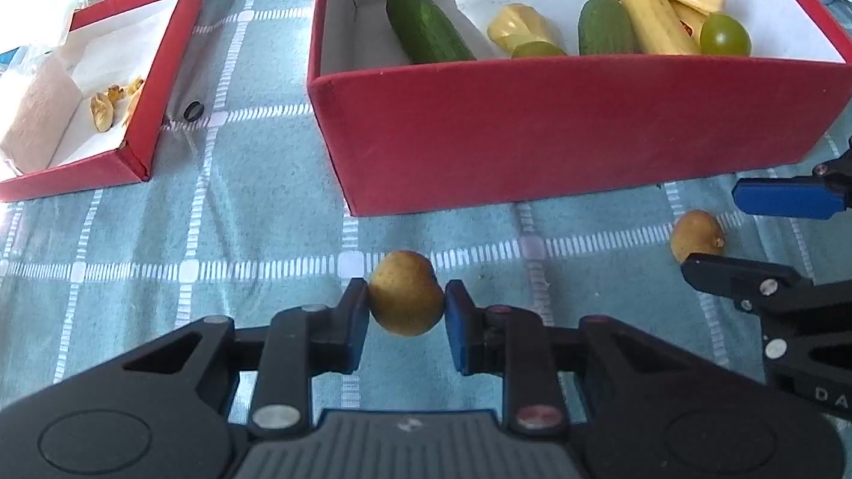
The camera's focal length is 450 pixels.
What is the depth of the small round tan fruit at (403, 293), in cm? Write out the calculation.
Actual size ≈ 2.9 cm
Edges: (387, 254), (420, 334)
Apparent size = √((420 - 387)² + (334 - 254)²) = 87 px
Distance from the camera = focal length × actual size / apparent size = 450 × 2.9 / 87 = 15.0 cm
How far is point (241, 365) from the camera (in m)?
0.090
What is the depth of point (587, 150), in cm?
19.1
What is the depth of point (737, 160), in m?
0.209
